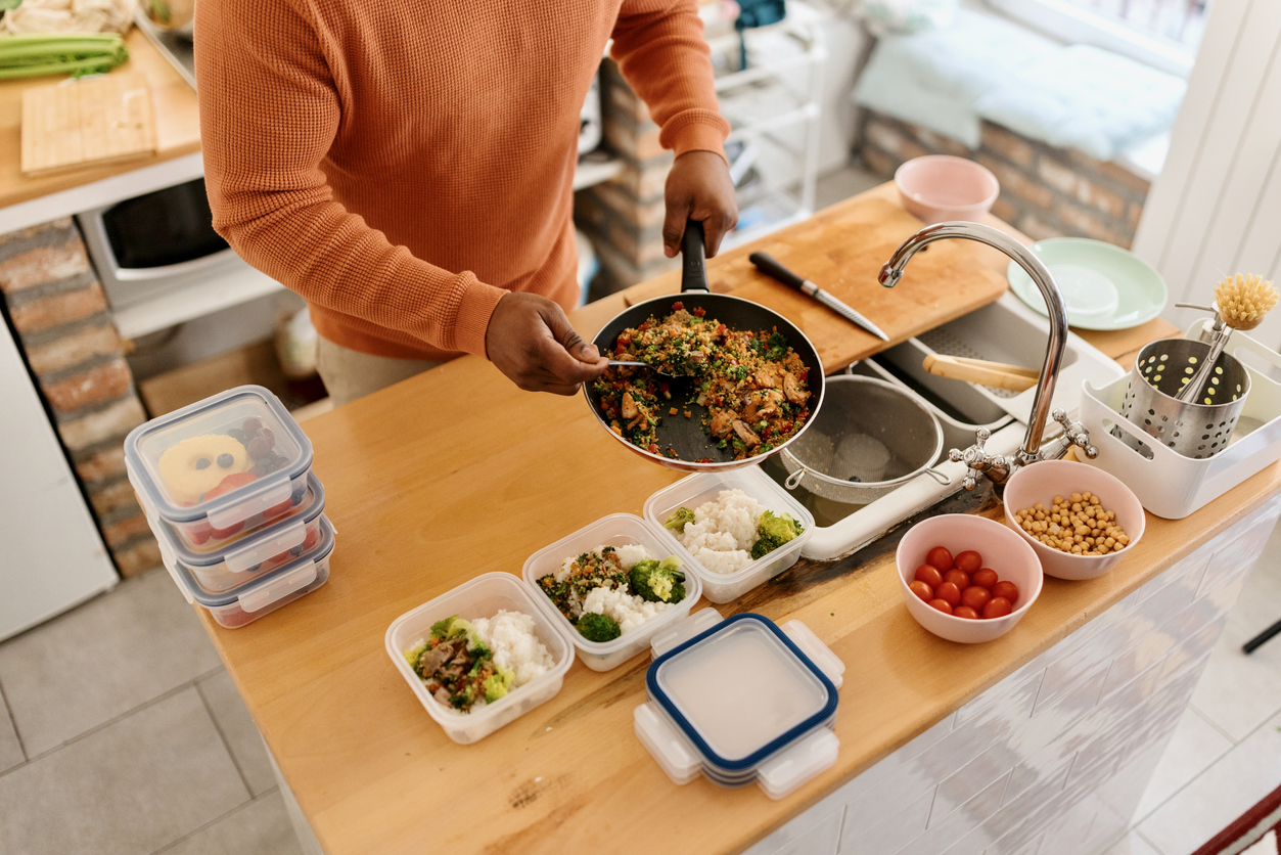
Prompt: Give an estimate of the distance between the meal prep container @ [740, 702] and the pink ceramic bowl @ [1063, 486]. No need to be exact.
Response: roughly 0.4 m

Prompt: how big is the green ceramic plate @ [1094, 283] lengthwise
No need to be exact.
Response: roughly 0.2 m

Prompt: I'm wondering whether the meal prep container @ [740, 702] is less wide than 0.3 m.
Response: yes

